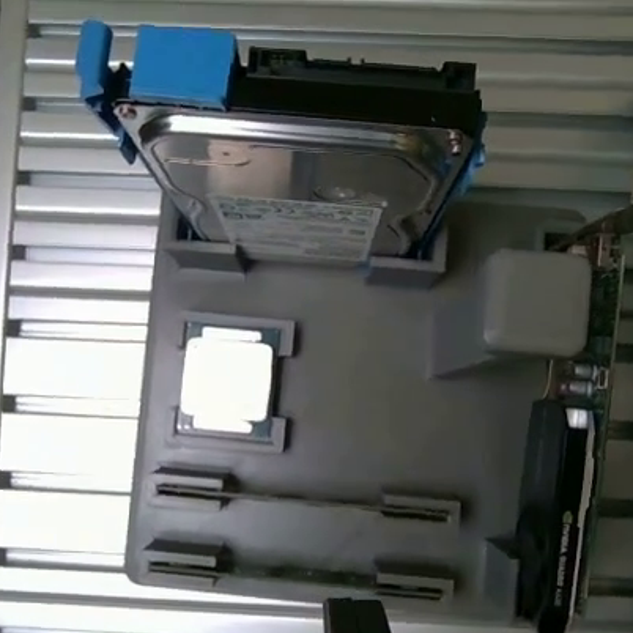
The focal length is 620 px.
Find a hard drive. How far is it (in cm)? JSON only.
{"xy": [290, 156], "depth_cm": 18.0}
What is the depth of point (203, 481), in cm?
28.7
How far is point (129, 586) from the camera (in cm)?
31.9
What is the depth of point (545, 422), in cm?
25.7
